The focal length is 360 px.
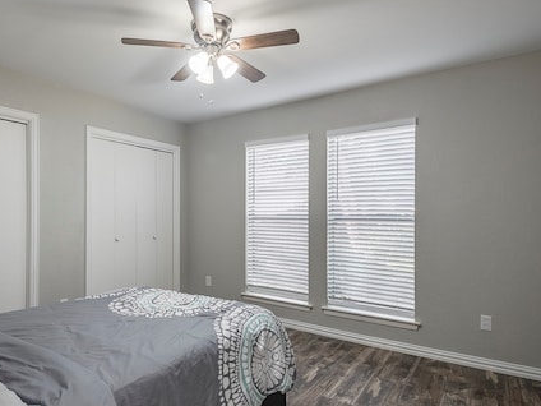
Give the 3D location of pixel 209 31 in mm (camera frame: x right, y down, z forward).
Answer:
(-353, -960, 2062)

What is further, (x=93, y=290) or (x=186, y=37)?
(x=93, y=290)

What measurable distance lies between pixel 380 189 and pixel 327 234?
700mm

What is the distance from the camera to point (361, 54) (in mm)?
3068

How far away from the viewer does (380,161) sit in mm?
3785

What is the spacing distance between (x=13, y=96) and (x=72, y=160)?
77 centimetres

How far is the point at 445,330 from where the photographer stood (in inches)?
136

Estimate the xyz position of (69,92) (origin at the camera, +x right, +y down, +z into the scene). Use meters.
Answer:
(-2.05, -1.13, 3.49)

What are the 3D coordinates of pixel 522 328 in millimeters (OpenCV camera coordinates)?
(1957, 1006, 3191)

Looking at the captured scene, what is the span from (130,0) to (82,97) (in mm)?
1871

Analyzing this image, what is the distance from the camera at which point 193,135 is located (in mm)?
4992

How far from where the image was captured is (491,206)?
3.32 metres

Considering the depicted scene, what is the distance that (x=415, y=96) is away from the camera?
143 inches

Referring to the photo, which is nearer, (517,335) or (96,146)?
(517,335)

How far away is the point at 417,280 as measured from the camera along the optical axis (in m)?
3.57

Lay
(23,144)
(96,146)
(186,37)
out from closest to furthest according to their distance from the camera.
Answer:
(186,37) → (23,144) → (96,146)

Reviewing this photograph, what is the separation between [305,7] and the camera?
235 cm

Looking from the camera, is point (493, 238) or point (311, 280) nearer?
point (493, 238)

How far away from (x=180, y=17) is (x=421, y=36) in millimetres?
1707

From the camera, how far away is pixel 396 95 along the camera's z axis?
371 centimetres

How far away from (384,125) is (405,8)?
139 cm

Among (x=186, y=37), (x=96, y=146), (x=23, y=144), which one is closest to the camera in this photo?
(x=186, y=37)

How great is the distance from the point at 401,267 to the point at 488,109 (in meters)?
1.52
